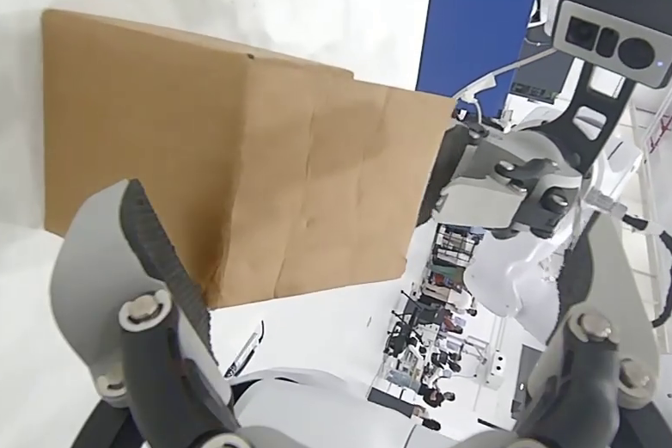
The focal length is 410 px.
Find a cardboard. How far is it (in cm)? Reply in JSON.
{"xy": [281, 173], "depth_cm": 12.8}
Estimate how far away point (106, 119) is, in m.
0.13
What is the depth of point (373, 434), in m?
0.44
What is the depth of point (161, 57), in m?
0.12
